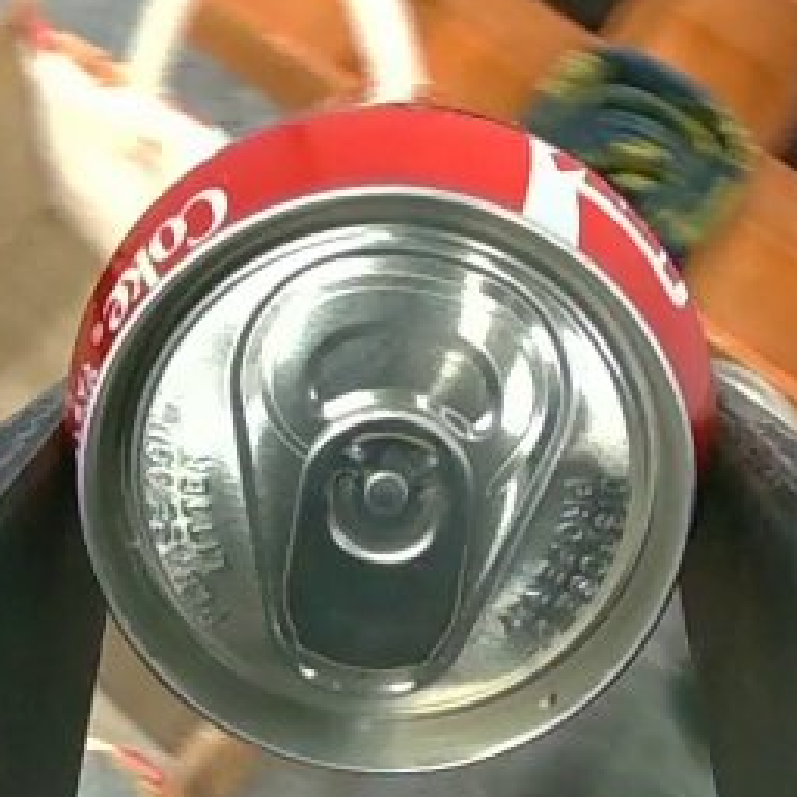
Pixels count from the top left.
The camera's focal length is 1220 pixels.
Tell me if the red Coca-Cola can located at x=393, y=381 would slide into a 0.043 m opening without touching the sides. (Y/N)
N
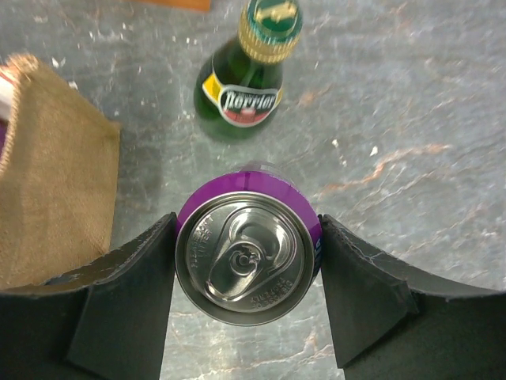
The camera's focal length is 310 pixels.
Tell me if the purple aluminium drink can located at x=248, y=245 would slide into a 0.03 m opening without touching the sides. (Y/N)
N
